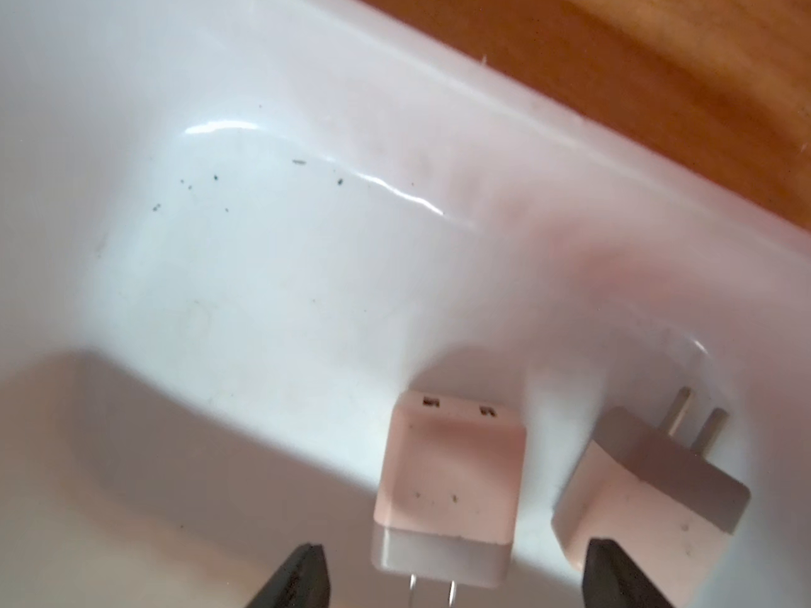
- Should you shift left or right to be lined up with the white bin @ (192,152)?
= left
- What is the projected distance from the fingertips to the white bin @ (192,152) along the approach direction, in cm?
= 8.3
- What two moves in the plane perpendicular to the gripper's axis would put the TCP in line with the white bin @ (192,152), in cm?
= left 8.7, up 7.3
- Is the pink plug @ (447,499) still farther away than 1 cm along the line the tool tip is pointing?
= yes
